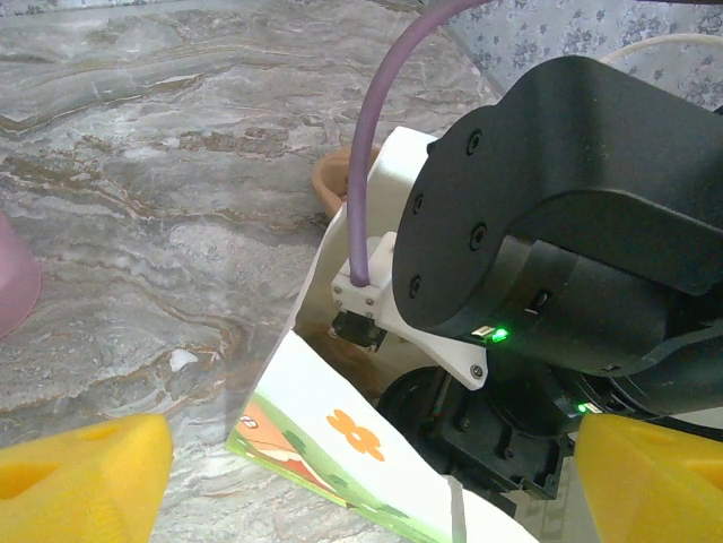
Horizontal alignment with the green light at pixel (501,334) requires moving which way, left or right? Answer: Right
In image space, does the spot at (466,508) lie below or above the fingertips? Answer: Below
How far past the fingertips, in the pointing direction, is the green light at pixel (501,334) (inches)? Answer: 0.7 inches
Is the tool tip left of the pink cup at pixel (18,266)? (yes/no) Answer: No
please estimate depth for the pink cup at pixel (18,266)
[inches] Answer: 12.7 inches
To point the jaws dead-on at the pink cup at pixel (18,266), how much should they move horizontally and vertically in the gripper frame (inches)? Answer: Left by 10.2 inches, down by 2.5 inches
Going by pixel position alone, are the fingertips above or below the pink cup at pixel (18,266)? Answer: Below
